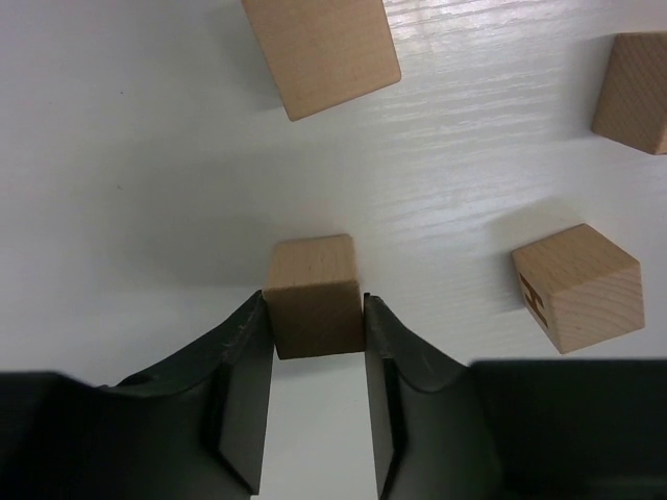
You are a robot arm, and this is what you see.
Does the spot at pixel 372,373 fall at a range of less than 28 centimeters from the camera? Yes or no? Yes.
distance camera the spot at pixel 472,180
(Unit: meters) 0.142 meters.
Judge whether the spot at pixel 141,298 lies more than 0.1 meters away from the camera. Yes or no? Yes.
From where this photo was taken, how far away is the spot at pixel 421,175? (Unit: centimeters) 14.0 centimeters.
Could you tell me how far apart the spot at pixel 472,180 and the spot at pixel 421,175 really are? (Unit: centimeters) 1.8 centimeters.
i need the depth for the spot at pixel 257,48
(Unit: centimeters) 11.9 centimeters.
